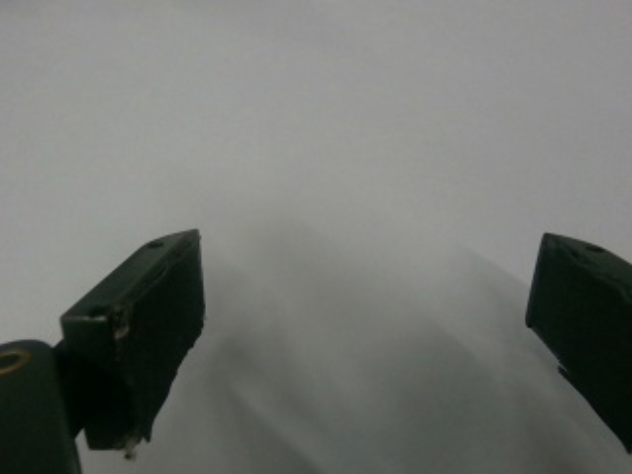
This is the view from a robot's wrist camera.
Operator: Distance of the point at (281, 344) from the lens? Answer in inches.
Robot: That's 4.9 inches.
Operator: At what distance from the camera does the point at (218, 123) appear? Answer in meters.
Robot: Estimated at 0.171 meters.
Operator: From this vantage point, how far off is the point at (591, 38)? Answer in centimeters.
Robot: 21.6 centimeters or so.
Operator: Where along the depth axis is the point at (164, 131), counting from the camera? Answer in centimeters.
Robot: The point at (164, 131) sits about 16.8 centimeters away.
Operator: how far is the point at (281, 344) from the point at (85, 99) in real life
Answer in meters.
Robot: approx 0.127 meters
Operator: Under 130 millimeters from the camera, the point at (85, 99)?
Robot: No
